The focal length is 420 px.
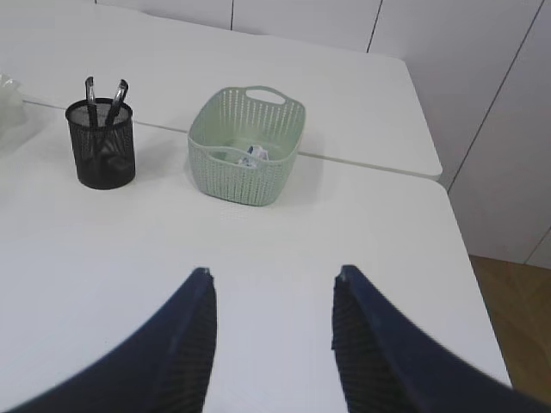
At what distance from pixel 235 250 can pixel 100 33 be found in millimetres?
794

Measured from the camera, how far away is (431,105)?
1263 millimetres

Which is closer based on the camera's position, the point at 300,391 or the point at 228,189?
the point at 300,391

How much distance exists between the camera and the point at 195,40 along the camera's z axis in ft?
3.617

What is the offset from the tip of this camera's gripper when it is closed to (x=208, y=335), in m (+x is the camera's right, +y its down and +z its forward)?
(-0.016, 0.011, -0.016)

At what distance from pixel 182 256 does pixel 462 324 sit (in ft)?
1.127

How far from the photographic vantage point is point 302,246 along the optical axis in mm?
566

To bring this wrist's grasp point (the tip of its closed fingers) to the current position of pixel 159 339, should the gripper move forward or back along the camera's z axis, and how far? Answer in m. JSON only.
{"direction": "back", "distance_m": 0.041}

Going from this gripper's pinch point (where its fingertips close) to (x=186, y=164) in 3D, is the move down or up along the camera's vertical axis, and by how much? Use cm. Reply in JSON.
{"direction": "up", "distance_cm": 6.6}

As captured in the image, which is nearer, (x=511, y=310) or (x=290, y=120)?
(x=290, y=120)

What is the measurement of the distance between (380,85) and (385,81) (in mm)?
32

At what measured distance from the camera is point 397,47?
1.177 m

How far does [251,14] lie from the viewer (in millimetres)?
1188

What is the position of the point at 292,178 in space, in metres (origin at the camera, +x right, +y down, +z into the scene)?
(0.024, -0.019, 0.685)

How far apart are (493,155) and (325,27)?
0.665m

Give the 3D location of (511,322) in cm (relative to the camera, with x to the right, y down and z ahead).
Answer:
(79.1, 44.6, 143.9)

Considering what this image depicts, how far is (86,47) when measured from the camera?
975 millimetres

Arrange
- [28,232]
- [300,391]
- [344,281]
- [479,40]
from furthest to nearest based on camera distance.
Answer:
[479,40] > [28,232] > [300,391] > [344,281]

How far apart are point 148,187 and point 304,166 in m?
0.257

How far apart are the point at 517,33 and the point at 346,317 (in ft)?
4.094

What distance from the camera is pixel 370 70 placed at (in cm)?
110.6

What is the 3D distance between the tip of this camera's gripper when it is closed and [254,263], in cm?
41.4

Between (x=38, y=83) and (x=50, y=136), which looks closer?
(x=50, y=136)

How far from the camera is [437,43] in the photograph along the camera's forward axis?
1.151 m

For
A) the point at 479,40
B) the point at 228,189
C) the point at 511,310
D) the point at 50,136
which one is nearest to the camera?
the point at 228,189

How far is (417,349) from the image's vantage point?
77mm

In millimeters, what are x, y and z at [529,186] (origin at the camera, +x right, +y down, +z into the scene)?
(817, -13, 1384)
